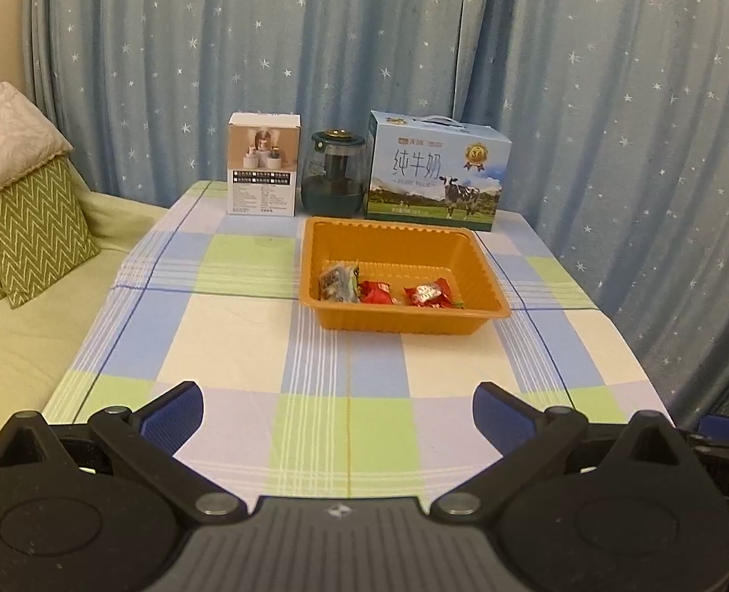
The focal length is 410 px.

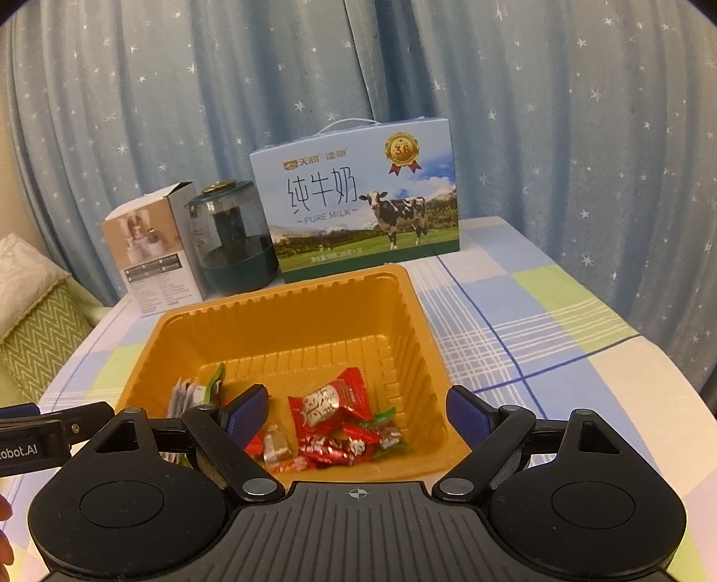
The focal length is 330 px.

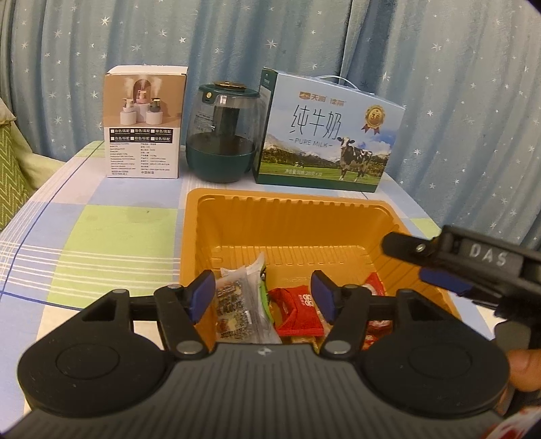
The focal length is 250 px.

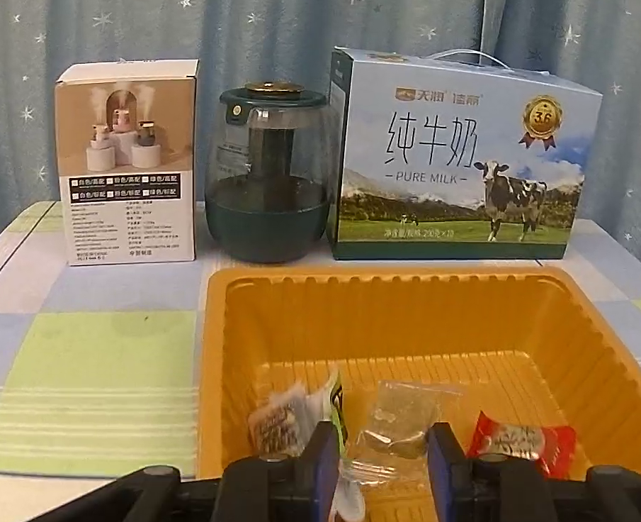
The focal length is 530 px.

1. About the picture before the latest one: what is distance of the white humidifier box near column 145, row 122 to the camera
Looks like 35.4cm.
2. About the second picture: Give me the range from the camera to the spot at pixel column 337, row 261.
Its depth is about 49.3cm.
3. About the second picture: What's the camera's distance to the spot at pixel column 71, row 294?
It's about 92.3cm away.
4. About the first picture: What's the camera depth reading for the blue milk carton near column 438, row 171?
About 78.1cm from the camera.
